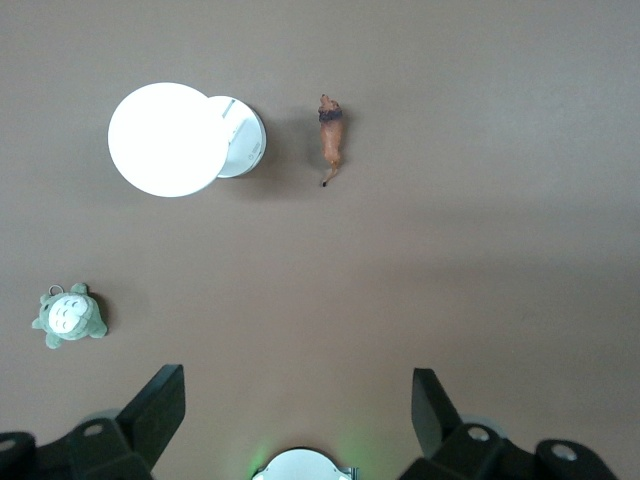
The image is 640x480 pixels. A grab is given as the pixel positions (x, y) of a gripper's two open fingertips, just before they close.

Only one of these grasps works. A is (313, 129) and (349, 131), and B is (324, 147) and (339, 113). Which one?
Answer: A

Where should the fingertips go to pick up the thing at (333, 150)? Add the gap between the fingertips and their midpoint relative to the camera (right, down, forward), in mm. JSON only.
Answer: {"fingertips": [[314, 136], [349, 135]], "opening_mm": 51, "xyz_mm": [13, -157, 562]}

